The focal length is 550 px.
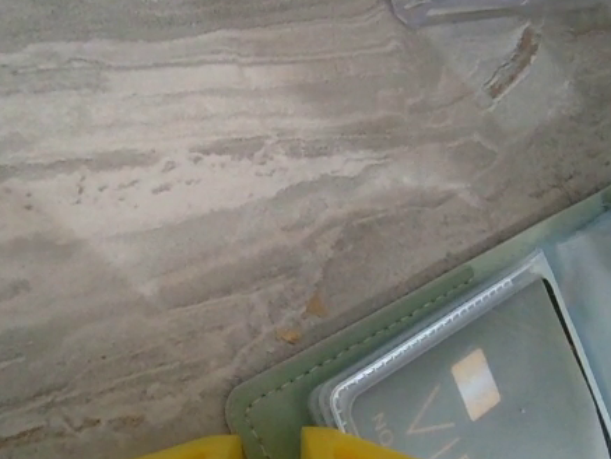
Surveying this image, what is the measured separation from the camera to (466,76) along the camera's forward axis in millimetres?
127

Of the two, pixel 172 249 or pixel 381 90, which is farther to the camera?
pixel 381 90

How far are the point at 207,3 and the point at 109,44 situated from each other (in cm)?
2.0

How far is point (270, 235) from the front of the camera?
0.101 meters

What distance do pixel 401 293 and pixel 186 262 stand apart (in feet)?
0.145

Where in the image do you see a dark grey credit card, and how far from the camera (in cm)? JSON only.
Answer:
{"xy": [476, 441], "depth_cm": 10.2}

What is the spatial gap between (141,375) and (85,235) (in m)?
0.025

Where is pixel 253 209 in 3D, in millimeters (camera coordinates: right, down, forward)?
(-10, -4, 100)

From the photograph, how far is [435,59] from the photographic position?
12.4cm

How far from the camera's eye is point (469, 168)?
0.406ft

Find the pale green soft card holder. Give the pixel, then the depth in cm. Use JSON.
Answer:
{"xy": [284, 407], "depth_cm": 9.5}

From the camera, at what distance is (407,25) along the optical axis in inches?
4.79

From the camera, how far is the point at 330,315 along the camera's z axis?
10.4cm

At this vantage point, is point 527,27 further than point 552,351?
Yes

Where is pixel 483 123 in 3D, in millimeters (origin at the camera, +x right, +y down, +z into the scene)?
(40, -24, 127)

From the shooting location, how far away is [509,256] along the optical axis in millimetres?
122

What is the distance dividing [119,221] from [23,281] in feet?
0.058

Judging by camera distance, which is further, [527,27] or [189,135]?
[527,27]

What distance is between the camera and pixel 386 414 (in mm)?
96
